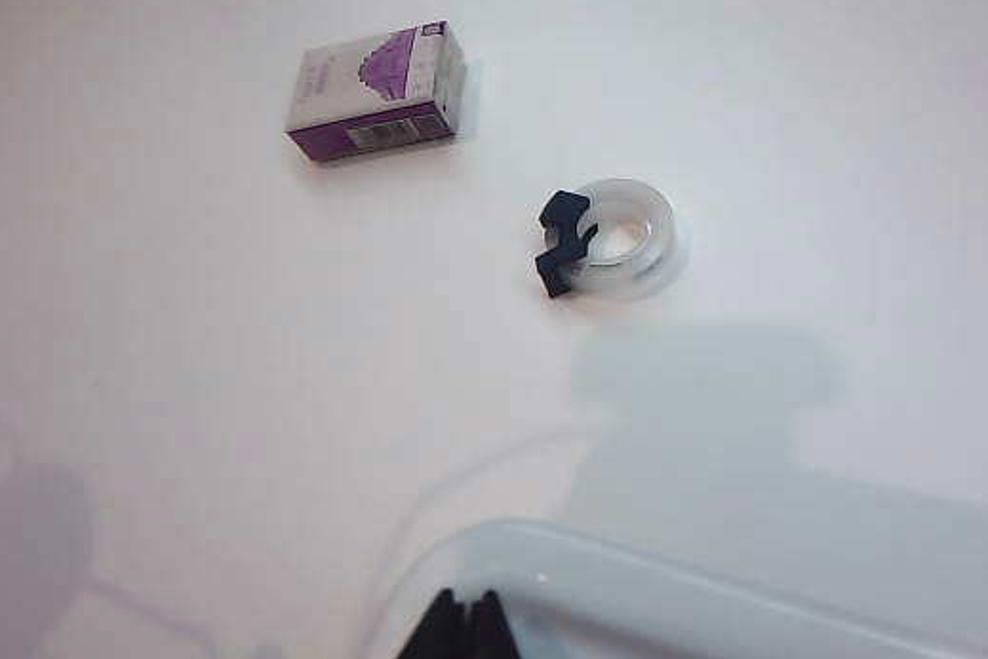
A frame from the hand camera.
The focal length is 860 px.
Seen from the camera, the purple-and-white box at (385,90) lies at a depth of 39.0 centimeters.
The separation between the fingertips and the black clip at (564,210) measures 24.6 centimeters.
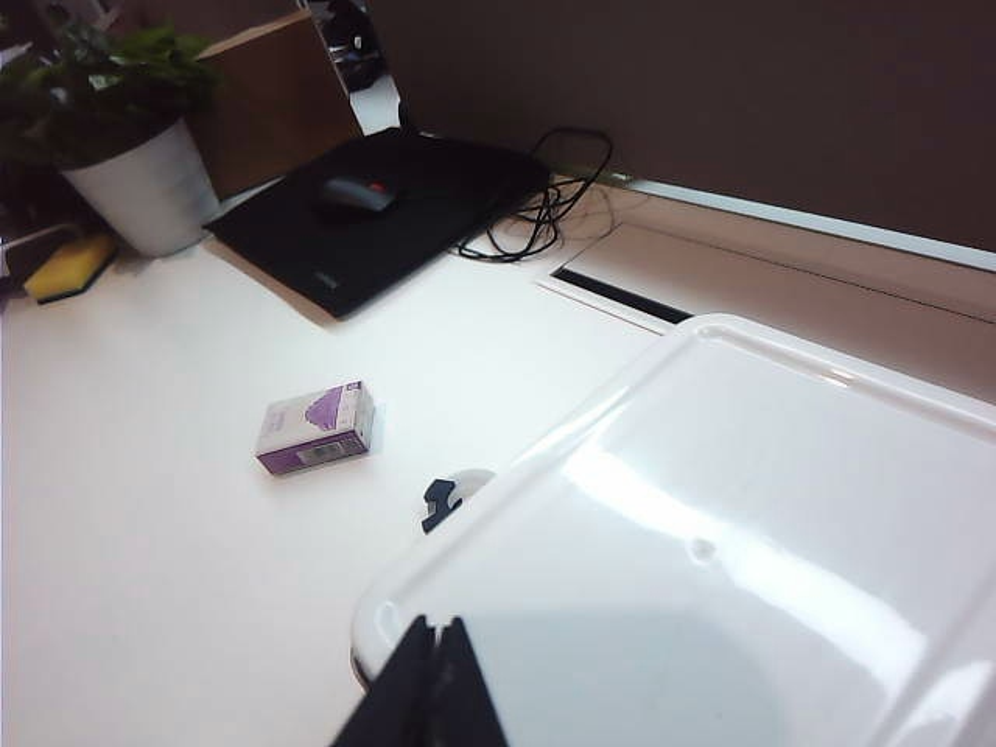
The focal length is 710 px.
Seen from the camera, the purple-and-white box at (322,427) lies at a depth of 49.6 centimeters.
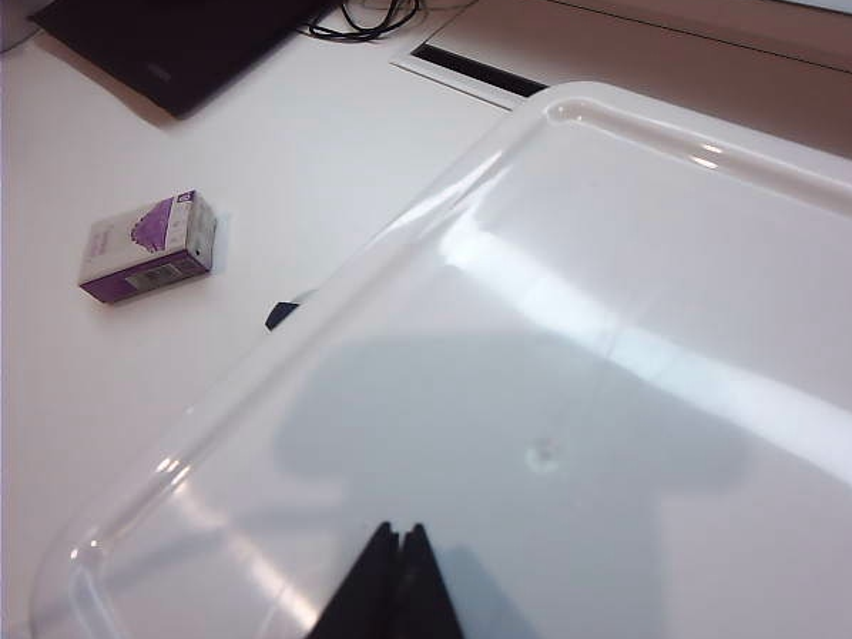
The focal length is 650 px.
Seen from the camera, the purple-and-white box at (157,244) lies at a depth of 39.4 centimeters.
